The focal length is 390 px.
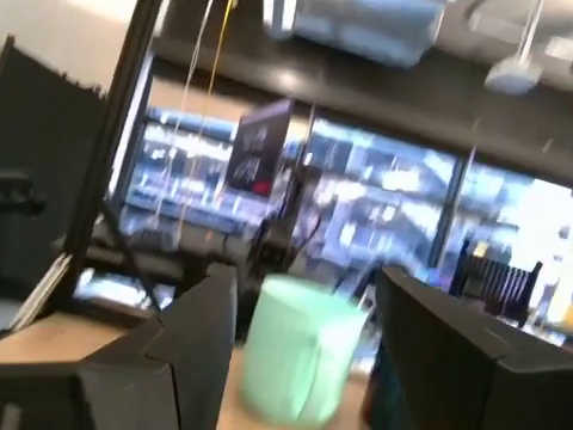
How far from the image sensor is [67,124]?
3.00 m

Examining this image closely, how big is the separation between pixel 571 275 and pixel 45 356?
4.30m

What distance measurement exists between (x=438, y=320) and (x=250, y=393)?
24.8 centimetres

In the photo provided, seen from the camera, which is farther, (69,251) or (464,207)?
(464,207)

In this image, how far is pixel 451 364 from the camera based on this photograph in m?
0.07

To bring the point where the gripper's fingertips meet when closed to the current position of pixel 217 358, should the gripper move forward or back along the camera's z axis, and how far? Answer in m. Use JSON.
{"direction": "back", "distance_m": 0.027}

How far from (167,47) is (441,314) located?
12.913 feet

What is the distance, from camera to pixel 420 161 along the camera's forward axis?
3600mm

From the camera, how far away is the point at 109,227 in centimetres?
74.5

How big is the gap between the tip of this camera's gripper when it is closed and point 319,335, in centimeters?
16.9

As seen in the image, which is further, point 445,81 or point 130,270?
point 445,81

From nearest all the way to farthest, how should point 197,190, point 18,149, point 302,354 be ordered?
point 302,354, point 18,149, point 197,190

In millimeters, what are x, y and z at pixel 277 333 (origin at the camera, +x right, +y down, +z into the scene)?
(-7, 85, 278)

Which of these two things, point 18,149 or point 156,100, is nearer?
point 18,149

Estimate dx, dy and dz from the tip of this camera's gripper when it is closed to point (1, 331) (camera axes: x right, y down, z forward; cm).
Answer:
(-46.2, 16.7, 48.9)

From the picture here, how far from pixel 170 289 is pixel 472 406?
1.10m

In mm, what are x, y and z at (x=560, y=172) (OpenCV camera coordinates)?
(2512, -390, 3615)

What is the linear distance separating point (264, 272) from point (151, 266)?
2.038 ft

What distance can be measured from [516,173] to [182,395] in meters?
4.15

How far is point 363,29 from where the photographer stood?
325.4 centimetres

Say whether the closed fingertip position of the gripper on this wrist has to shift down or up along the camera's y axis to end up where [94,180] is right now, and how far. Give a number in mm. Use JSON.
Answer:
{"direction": "up", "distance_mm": 84}

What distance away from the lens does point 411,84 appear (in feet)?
11.70

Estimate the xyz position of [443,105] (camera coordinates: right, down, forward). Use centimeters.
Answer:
(142.9, -99.8, 357.8)

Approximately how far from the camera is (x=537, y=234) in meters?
3.63

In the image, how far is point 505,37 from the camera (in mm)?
3179

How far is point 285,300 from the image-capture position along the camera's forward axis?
0.28m

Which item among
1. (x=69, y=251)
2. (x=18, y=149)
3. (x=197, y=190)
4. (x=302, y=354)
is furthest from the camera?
(x=197, y=190)
